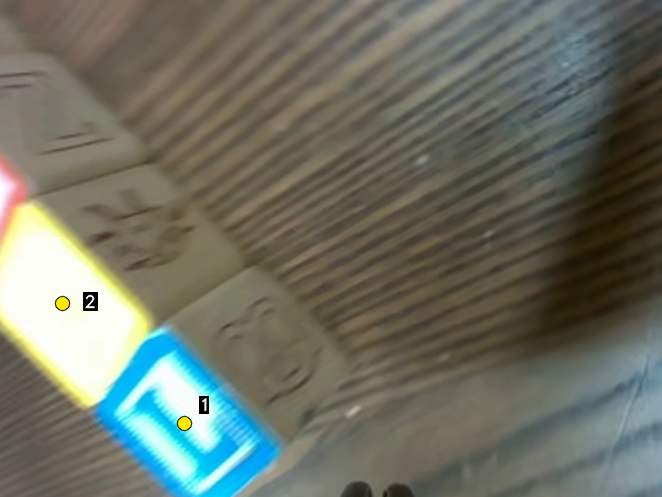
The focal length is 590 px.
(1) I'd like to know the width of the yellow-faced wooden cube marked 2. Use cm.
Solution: Approx. 2.9 cm.
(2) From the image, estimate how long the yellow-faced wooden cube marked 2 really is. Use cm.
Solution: Approx. 4.3 cm.
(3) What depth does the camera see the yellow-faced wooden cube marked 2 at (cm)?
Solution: Approx. 10.2 cm.
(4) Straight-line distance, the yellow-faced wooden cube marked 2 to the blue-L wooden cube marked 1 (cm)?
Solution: Approx. 3.0 cm.
